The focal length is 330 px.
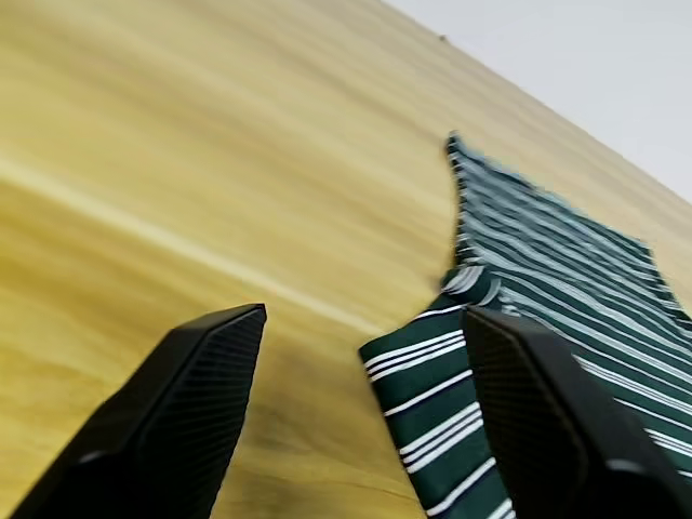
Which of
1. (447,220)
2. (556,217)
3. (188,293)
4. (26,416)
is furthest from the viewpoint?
(556,217)

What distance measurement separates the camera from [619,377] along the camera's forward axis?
0.23 metres

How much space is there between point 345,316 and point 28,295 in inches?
4.78

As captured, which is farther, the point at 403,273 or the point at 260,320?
the point at 403,273

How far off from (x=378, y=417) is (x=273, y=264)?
0.09m

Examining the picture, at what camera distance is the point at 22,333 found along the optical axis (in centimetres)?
10.4

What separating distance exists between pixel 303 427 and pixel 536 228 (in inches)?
11.42

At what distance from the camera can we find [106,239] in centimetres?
13.4

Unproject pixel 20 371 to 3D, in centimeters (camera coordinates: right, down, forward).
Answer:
(-10.2, 2.8, 9.9)

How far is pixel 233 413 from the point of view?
79 millimetres

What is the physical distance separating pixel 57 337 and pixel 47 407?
23 millimetres

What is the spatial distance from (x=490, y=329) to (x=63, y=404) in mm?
126

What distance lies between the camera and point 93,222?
0.445 feet

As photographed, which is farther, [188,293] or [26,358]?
[188,293]

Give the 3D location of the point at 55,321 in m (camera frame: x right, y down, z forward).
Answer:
(-0.100, 0.014, 0.110)

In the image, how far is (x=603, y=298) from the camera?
11.39 inches

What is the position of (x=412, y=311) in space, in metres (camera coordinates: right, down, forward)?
(0.036, 0.018, 0.189)

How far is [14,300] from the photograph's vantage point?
10.8 cm

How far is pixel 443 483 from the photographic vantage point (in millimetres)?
136

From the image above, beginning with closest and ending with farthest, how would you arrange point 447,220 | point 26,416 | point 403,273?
point 26,416, point 403,273, point 447,220

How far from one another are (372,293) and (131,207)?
123 mm

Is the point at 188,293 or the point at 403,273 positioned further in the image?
the point at 403,273

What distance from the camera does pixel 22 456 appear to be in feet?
0.29
